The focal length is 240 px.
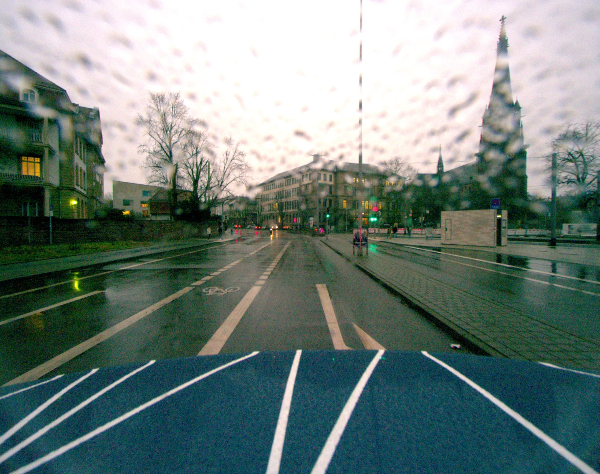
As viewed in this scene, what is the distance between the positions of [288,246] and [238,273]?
37.2 feet

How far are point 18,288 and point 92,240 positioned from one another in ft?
60.4

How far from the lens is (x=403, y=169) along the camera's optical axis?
6696 cm

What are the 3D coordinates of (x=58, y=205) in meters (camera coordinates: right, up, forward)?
(-29.51, 3.93, 29.73)

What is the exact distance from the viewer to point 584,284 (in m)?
7.27

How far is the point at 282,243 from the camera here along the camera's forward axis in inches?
939

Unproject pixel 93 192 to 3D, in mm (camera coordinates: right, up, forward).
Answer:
(-34183, 7411, 40216)

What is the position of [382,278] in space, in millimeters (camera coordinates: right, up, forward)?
(2380, -1177, 7056)

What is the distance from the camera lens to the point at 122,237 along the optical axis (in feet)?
80.6

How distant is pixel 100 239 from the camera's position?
23.1 meters

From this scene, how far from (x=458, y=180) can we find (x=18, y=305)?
79.6 meters

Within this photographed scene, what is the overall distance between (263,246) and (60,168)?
2954 cm

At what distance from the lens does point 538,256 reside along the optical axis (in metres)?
13.2

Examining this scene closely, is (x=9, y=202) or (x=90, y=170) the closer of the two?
(x=9, y=202)

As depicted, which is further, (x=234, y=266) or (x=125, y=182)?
(x=125, y=182)

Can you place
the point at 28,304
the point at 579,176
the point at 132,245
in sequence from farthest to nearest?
the point at 579,176
the point at 132,245
the point at 28,304

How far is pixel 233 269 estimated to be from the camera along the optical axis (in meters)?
10.0

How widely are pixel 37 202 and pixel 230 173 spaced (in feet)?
74.6

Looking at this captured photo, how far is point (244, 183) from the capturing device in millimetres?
36578

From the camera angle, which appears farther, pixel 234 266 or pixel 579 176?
pixel 579 176

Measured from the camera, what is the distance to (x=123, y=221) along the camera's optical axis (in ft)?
80.5

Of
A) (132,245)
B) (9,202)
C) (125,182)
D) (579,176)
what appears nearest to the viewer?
(132,245)

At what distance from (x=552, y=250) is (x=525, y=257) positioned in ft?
21.0
